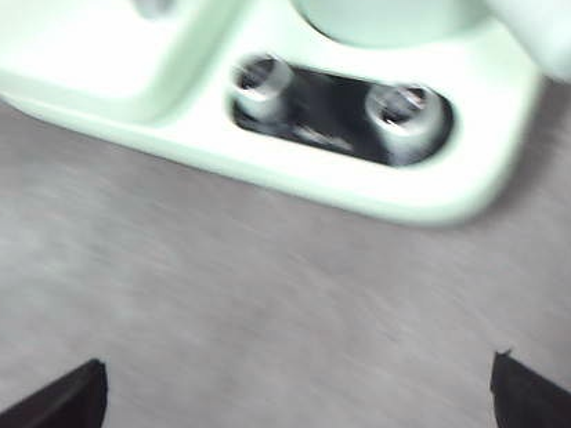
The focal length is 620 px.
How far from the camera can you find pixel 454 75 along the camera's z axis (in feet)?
1.080

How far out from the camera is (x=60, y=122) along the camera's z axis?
0.433 meters

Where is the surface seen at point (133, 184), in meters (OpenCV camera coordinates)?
(-0.104, -0.020, 0.429)

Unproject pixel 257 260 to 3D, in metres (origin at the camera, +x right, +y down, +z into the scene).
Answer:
(-0.017, 0.028, 0.373)

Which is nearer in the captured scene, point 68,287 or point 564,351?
point 564,351

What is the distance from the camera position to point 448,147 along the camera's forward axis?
309 mm

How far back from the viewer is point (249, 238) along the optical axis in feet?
1.253

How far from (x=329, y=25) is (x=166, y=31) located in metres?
0.093

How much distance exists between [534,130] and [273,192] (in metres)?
0.160

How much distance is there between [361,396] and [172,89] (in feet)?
0.667

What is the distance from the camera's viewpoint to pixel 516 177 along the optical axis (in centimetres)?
35.1

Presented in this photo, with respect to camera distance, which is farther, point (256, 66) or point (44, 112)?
point (44, 112)

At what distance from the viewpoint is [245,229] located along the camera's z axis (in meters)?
0.386

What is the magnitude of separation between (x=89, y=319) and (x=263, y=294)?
11.2 centimetres

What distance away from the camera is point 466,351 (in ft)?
1.024

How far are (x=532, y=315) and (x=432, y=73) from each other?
137 millimetres

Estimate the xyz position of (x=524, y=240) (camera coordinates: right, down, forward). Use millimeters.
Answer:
(128, 14, 332)

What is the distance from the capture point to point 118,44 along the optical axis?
369 mm

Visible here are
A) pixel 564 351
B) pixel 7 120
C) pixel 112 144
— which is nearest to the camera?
pixel 564 351

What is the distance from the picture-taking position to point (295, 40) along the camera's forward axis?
0.376 meters

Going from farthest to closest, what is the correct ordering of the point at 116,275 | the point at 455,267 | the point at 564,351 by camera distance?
1. the point at 116,275
2. the point at 455,267
3. the point at 564,351

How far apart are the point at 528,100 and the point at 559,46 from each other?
7.0 centimetres

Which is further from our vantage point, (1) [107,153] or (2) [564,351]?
(1) [107,153]
